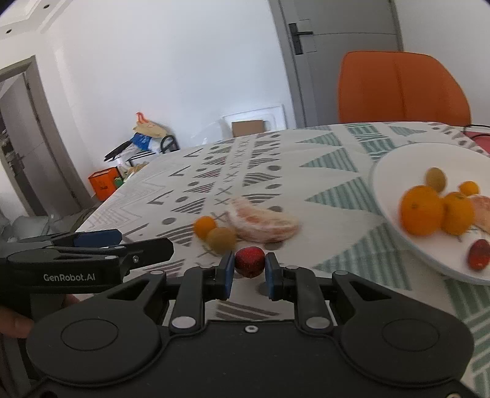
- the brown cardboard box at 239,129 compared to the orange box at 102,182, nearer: The brown cardboard box
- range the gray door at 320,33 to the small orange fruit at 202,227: 1558 millimetres
